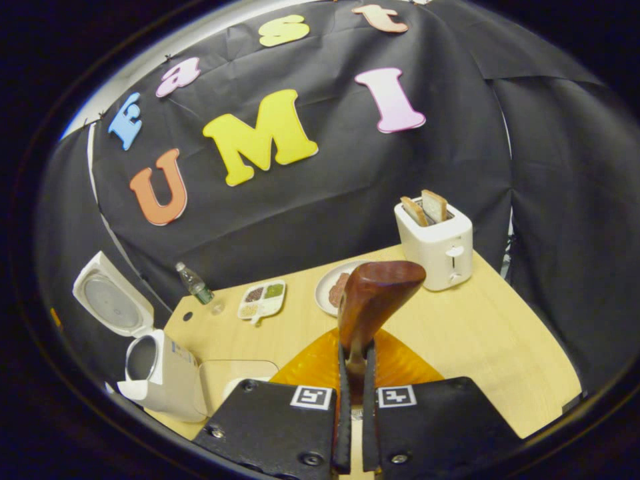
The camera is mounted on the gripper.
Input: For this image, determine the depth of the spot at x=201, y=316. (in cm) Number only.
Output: 65.4
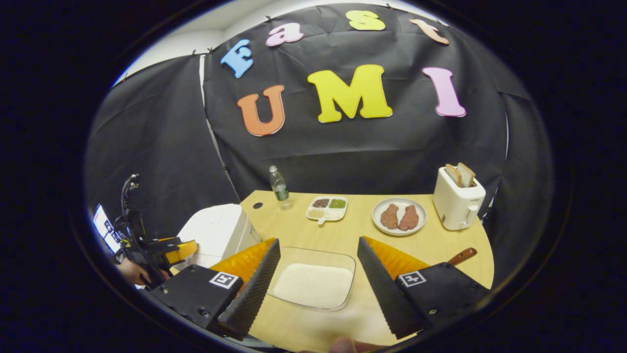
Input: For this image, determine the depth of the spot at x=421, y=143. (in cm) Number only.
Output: 60.0
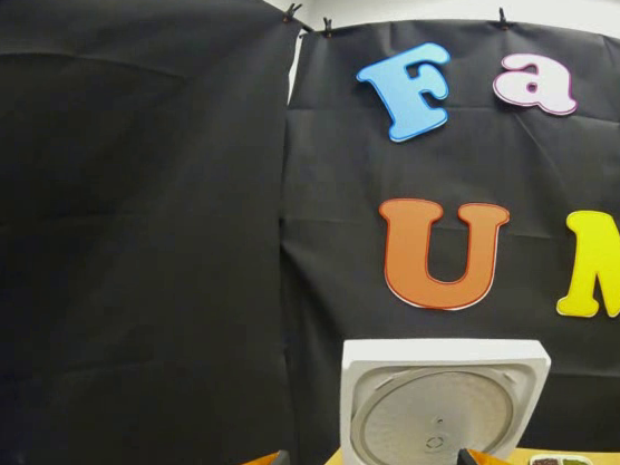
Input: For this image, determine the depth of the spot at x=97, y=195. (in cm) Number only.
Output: 57.1
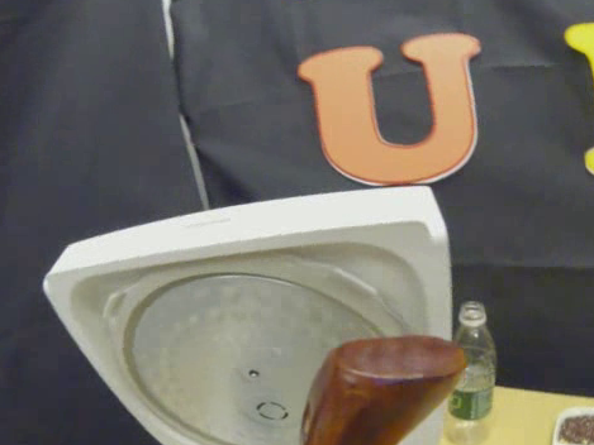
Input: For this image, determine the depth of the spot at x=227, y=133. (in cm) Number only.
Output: 75.3
